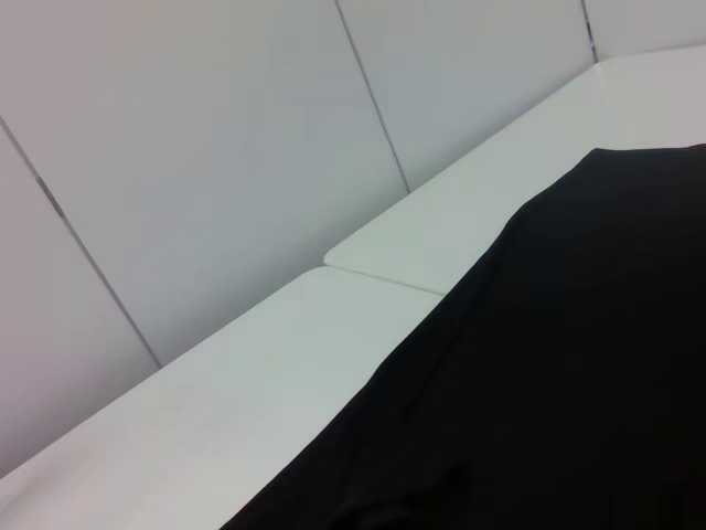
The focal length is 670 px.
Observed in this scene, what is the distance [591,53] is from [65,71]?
2.444 ft

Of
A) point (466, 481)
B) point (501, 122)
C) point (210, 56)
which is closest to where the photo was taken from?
point (466, 481)

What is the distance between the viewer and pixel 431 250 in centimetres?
70.8

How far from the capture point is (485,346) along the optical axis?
517mm

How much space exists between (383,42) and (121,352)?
1.594ft

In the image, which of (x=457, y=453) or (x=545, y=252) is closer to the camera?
(x=457, y=453)

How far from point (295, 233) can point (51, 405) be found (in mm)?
334

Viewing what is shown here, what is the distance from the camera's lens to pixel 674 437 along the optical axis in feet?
1.237

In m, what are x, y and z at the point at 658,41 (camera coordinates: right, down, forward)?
(0.419, -0.317, 0.948)

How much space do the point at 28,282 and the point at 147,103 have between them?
0.222 meters

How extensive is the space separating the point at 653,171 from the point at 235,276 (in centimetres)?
47.3

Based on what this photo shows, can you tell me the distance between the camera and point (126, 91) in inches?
27.46

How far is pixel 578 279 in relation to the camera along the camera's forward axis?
54.4 cm

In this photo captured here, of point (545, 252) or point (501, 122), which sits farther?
point (501, 122)

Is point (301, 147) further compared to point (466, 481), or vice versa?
point (301, 147)

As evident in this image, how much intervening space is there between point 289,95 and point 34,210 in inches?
12.01

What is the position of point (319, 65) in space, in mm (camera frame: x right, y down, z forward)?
(-48, -240, 800)

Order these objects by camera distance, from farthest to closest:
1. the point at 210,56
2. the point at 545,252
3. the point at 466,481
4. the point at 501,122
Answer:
the point at 501,122, the point at 210,56, the point at 545,252, the point at 466,481

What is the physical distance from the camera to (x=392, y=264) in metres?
0.715

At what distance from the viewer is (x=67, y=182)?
2.261ft

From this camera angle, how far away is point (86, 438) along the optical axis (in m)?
0.654

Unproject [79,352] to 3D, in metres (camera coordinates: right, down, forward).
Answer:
(-0.305, 0.094, 0.734)

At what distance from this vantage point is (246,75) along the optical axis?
0.758 m
